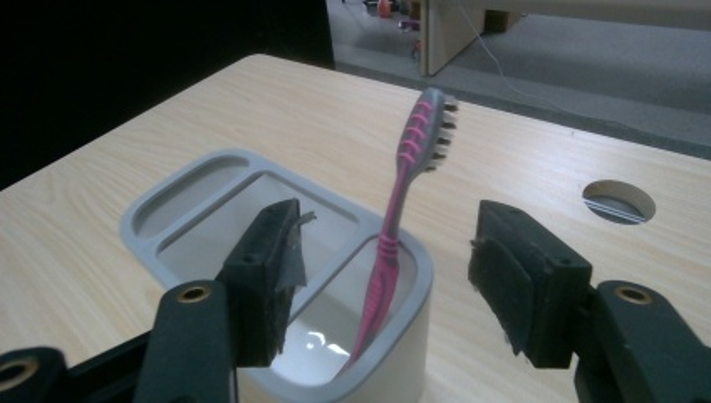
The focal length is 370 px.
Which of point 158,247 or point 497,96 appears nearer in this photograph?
point 158,247

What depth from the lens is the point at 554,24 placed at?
1935mm

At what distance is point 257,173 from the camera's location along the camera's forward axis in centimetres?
19.4

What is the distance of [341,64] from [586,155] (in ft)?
5.819

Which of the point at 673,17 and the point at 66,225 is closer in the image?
the point at 66,225

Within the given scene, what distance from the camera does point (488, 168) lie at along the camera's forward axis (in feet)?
1.101

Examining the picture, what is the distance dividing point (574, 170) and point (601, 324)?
302mm

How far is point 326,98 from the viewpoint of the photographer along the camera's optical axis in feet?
1.516

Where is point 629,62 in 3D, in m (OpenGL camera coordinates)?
(1.198, 0.602, -1.576)

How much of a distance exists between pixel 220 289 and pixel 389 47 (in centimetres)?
212.6

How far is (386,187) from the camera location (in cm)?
33.5

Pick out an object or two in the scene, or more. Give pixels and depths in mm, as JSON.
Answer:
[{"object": "pink toothbrush", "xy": [394, 214], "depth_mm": 142}, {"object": "grey holder", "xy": [188, 180], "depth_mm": 202}]

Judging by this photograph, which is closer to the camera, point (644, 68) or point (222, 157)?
point (222, 157)

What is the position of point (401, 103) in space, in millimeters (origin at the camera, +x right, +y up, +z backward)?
(55, 116, -433)

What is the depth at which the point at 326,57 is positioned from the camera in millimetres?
1168

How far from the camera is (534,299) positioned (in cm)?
7.3

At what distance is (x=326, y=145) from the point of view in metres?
0.393

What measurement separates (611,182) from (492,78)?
1.488 meters
